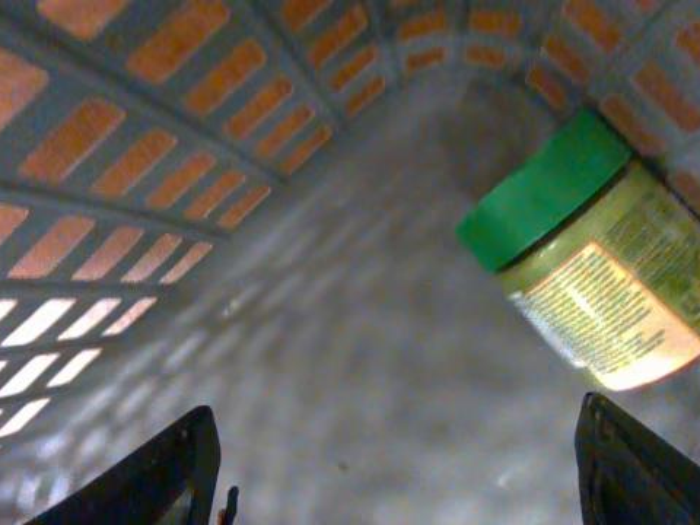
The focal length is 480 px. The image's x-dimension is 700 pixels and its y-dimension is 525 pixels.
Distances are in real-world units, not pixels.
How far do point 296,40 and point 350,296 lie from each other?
11.8 cm

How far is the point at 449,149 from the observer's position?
0.213 metres

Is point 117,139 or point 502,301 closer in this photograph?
point 117,139

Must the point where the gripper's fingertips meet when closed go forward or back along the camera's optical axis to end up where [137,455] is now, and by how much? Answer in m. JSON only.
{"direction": "back", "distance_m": 0.018}

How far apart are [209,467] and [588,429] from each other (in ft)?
0.247

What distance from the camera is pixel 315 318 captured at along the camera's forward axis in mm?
228

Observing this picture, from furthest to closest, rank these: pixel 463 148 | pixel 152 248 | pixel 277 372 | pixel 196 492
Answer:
pixel 277 372, pixel 463 148, pixel 152 248, pixel 196 492

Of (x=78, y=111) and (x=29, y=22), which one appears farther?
(x=78, y=111)

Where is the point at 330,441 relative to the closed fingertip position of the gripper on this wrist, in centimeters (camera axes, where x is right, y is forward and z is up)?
(-1.5, 13.3, -5.2)

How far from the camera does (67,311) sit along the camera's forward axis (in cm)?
18.1

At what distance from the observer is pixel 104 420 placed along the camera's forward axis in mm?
250

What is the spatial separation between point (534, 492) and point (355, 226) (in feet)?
0.483

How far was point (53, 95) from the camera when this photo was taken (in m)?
0.107

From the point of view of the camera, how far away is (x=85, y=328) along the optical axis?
201mm

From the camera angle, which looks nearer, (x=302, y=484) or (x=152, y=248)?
(x=152, y=248)

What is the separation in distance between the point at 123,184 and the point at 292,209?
3.46 inches

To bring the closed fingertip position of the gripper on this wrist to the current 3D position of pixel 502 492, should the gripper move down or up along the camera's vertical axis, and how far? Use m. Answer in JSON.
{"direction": "down", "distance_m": 0.072}

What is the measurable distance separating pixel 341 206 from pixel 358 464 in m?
0.123

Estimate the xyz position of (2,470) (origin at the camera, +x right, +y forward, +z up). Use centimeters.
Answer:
(-18.0, 25.7, -10.8)

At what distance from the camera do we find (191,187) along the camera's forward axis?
6.65 inches

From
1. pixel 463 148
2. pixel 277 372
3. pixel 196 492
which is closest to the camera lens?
pixel 196 492

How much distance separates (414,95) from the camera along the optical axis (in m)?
0.209

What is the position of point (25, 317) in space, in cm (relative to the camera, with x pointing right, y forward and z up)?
(-10.9, 16.7, -1.8)

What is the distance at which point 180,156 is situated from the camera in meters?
0.152

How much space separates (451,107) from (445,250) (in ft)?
0.211

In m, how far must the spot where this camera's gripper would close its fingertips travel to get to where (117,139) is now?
0.100

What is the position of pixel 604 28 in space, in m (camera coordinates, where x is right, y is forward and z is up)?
(0.076, 0.135, 0.070)
